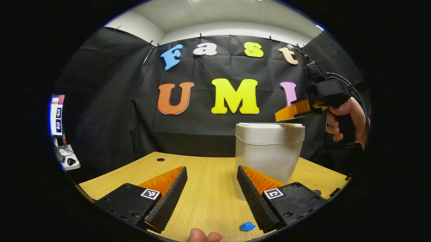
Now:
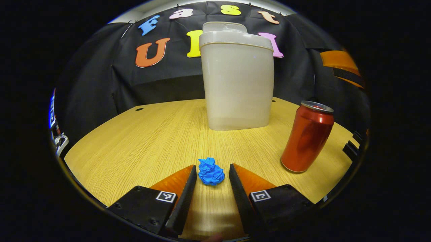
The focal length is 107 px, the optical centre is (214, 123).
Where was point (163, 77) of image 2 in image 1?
[186, 130]
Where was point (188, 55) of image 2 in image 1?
[213, 110]
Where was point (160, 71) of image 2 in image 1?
[183, 123]
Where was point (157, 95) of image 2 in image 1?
[179, 148]
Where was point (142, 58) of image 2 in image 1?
[165, 102]
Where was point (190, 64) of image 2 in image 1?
[214, 122]
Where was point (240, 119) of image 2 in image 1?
hidden
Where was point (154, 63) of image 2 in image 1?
[177, 112]
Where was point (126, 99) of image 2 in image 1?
[145, 144]
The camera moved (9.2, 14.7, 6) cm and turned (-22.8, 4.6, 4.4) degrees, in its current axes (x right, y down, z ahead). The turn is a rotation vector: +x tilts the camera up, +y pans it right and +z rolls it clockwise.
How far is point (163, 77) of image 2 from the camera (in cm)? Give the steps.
Match in image 1: (186, 130)
Lens distortion: too large to triangulate
Estimated depth ≈ 58.5 cm
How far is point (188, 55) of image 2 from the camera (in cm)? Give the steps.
Match in image 1: (213, 110)
Lens distortion: too large to triangulate
Estimated depth ≈ 54.6 cm
